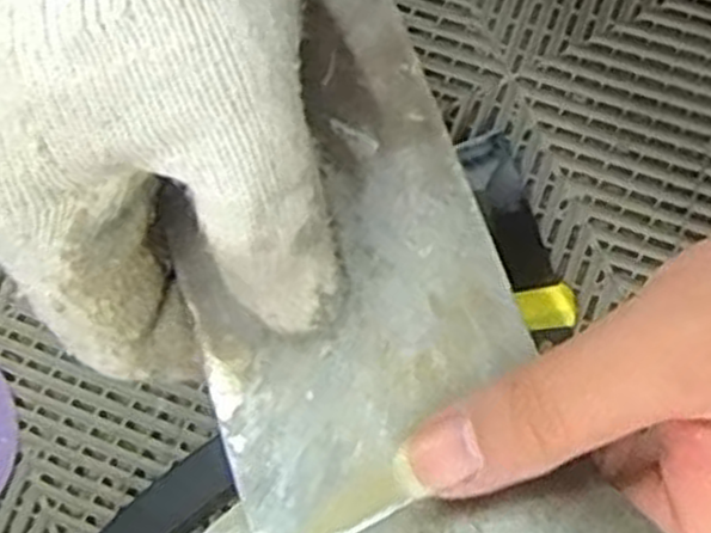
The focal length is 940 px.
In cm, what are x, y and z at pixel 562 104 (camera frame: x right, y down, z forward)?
(14.0, -11.0, 62.6)

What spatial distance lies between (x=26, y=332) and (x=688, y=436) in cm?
54.1

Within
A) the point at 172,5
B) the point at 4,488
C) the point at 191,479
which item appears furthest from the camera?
the point at 4,488

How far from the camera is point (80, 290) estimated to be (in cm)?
21.0

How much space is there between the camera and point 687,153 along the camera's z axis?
606mm

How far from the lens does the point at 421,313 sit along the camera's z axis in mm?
226

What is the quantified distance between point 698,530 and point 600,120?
0.472 m

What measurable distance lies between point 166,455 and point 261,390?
0.423 metres

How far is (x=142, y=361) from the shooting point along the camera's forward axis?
0.221 meters

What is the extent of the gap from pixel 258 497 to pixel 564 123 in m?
0.464

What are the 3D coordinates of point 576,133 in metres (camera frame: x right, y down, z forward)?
(0.149, -0.090, 0.622)

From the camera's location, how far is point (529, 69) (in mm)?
633

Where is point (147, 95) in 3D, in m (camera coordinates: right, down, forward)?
(-0.040, -0.033, 0.185)

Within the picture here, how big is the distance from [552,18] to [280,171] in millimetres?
492

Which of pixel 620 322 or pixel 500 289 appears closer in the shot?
pixel 620 322

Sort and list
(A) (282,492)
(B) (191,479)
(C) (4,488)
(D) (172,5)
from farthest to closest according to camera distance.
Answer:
(C) (4,488), (B) (191,479), (A) (282,492), (D) (172,5)

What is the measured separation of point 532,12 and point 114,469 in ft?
1.357

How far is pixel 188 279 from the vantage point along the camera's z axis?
23.2 cm

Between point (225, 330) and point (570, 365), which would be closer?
point (570, 365)

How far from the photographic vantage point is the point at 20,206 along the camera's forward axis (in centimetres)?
20.0

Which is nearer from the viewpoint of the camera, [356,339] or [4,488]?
[356,339]

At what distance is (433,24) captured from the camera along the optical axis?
64.8 cm

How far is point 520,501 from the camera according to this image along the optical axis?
20.4 cm
